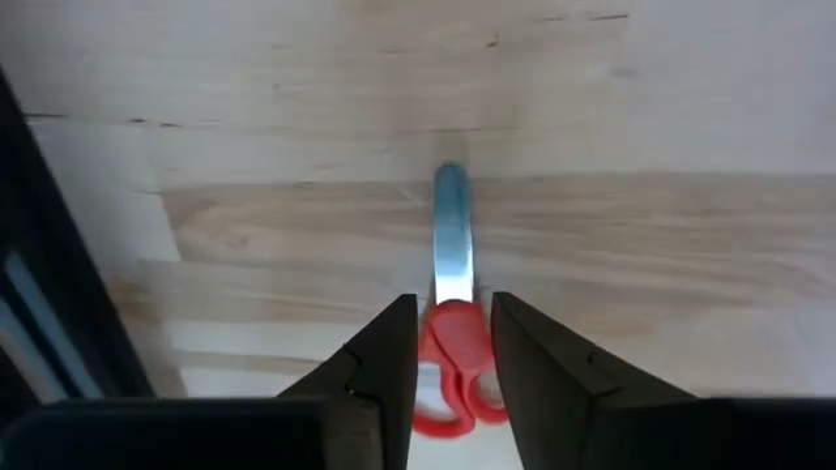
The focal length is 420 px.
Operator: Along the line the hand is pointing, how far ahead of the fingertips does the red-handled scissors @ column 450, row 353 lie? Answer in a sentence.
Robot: Looking down the gripper's axis, the fingertips are behind the red-handled scissors @ column 450, row 353 by 16mm.
